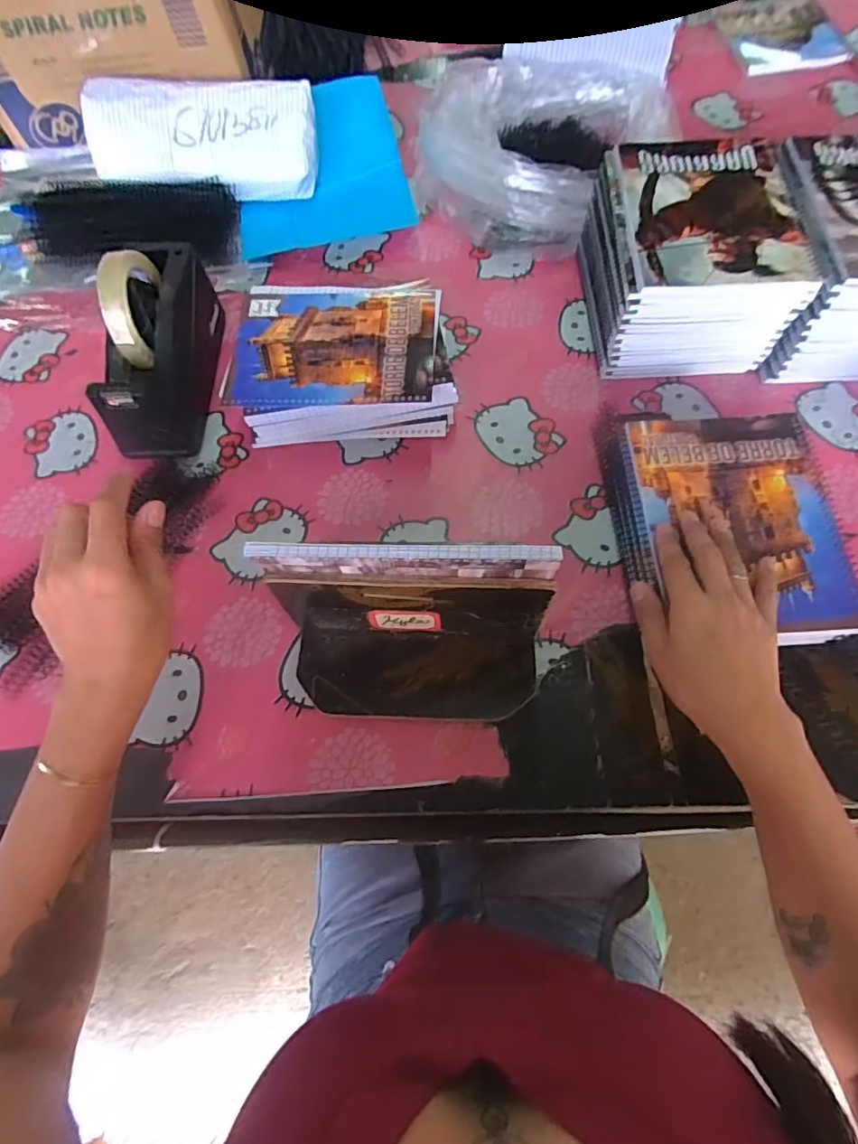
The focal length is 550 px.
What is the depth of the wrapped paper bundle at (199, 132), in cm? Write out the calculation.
Endpoints: (85, 138), (316, 141)
Actual size ≈ 28.7 cm
Size in the image = sqrt((316 - 85)^2 + (141 - 138)^2) = 231 px
Distance = focal length * actual size / size in the image = 550 * 28.7 / 231 = 68.3 cm
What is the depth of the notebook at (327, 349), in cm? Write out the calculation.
Endpoints: (225, 389), (452, 373)
Actual size ≈ 21.8 cm
Size in the image = sqrt((452 - 225)^2 + (389 - 373)^2) = 228 px
Distance = focal length * actual size / size in the image = 550 * 21.8 / 228 = 52.6 cm
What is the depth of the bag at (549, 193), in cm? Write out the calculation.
Endpoints: (418, 133), (669, 133)
Actual size ≈ 30.5 cm
Size in the image = 669 - 418 = 251 px
Distance = focal length * actual size / size in the image = 550 * 30.5 / 251 = 66.8 cm
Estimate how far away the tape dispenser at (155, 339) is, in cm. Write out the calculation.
Endpoints: (167, 246), (150, 460)
Actual size ≈ 20.9 cm
Size in the image = sqrt((167 - 150)^2 + (460 - 246)^2) = 215 px
Distance = focal length * actual size / size in the image = 550 * 20.9 / 215 = 53.5 cm
